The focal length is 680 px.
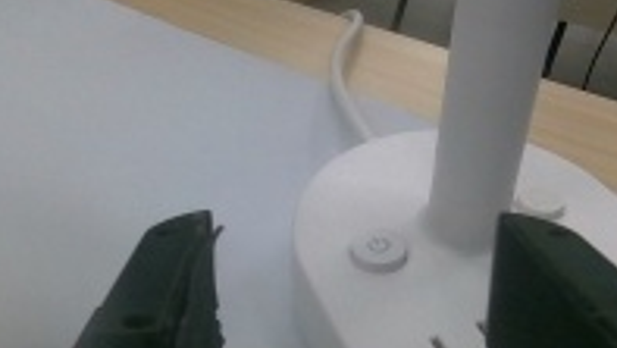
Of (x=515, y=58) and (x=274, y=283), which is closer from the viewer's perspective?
(x=515, y=58)

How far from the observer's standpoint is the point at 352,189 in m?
0.21

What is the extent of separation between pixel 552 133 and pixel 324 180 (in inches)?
6.17

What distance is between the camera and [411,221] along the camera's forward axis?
0.640ft

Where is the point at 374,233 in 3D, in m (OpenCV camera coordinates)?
(0.018, 0.017, 0.189)

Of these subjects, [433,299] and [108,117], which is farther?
[108,117]

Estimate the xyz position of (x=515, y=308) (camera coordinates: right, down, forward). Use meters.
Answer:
(0.029, 0.019, 0.094)

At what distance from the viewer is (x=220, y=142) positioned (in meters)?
0.28

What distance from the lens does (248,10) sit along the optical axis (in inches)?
17.35

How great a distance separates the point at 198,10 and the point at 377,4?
153.6cm

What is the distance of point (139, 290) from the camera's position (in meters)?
0.08

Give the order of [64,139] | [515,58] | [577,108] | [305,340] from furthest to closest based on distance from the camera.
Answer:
[577,108]
[64,139]
[305,340]
[515,58]

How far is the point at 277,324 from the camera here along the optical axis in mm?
205

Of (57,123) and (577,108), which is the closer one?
(57,123)

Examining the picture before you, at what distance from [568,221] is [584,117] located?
15.6 cm

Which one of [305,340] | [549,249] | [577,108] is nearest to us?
[549,249]

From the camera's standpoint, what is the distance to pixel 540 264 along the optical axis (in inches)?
3.44

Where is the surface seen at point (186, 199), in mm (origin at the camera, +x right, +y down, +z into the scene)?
(-46, 10, 254)

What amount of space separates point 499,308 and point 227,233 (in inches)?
5.80

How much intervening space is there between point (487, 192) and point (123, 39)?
0.25 m

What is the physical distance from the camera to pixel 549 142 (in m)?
0.32

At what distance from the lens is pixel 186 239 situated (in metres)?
0.09
